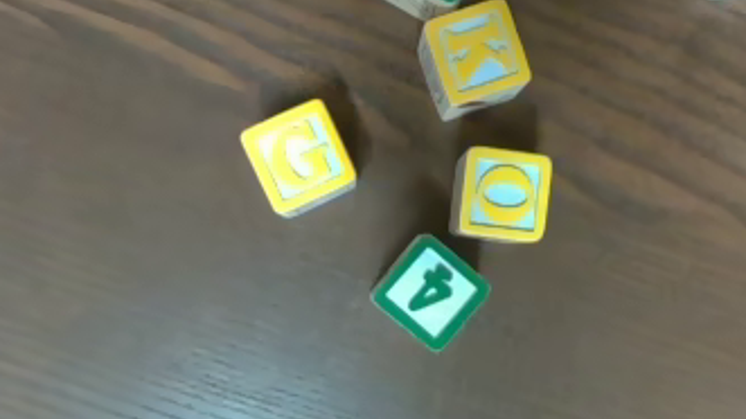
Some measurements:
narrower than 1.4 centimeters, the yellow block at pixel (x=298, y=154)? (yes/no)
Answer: No
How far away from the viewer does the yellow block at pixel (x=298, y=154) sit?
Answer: Approximately 24.3 centimeters
